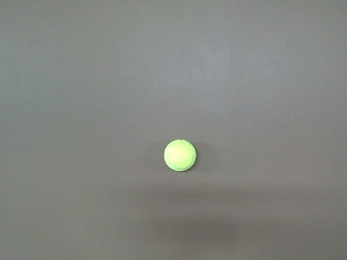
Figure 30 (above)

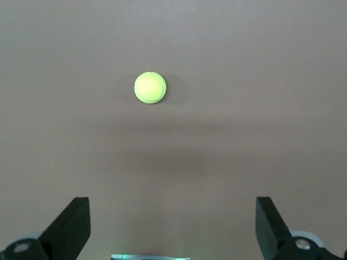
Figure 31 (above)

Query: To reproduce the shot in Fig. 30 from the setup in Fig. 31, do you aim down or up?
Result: up
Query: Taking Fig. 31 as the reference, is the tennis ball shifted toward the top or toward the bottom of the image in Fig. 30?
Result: toward the bottom
